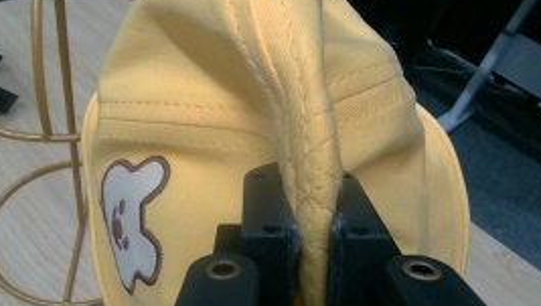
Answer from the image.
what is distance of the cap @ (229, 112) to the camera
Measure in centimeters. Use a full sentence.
The camera sees the cap @ (229, 112) at a depth of 11.9cm.
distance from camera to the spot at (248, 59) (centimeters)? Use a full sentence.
The spot at (248, 59) has a depth from the camera of 9.7cm.
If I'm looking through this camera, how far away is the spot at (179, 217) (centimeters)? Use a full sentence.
The z-distance from the camera to the spot at (179, 217) is 12.2cm.
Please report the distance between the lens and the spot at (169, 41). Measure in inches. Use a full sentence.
The distance from the camera to the spot at (169, 41) is 4.9in.
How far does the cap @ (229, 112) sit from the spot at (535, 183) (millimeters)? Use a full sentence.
As the crow flies, the spot at (535, 183) to the cap @ (229, 112) is 1751mm.
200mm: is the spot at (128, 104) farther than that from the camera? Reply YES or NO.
NO
